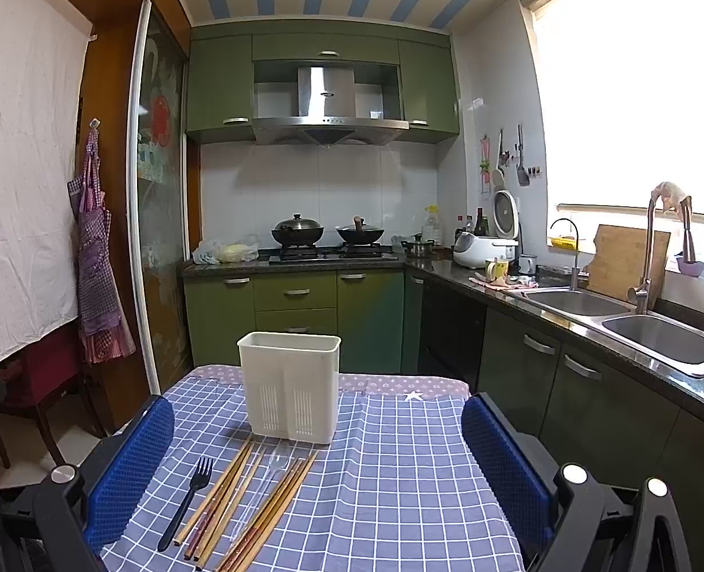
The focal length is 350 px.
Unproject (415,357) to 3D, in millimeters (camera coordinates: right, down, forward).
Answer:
(357, 396, 1920)

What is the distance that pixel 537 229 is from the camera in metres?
1.612

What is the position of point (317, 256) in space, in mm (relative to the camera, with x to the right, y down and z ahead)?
(-204, -179, 2124)

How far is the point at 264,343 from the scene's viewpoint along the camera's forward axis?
20.97 inches

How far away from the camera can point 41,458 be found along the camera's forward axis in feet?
3.537

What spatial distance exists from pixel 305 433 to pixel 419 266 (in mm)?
1459

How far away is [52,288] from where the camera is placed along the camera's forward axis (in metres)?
0.989

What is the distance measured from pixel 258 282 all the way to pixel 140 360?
783mm

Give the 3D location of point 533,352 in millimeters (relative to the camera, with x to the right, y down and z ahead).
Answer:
(532, 184, 920)

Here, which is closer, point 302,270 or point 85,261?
point 85,261

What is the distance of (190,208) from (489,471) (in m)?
2.293

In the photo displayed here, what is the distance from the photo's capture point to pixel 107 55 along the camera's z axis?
3.472 feet

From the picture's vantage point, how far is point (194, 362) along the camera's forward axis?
1.929m

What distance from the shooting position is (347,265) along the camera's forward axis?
1.977 m

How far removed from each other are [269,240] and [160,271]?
94.3 centimetres

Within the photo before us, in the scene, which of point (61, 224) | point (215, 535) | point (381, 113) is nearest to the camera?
point (215, 535)

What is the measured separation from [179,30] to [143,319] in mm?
1629

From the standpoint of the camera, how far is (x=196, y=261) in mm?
2004

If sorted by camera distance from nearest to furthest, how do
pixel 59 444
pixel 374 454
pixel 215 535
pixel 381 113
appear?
pixel 215 535
pixel 374 454
pixel 59 444
pixel 381 113

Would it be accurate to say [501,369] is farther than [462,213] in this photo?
No

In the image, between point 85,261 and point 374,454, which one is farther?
point 85,261

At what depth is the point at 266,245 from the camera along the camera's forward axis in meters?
2.384

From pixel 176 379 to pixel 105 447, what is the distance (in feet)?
6.091
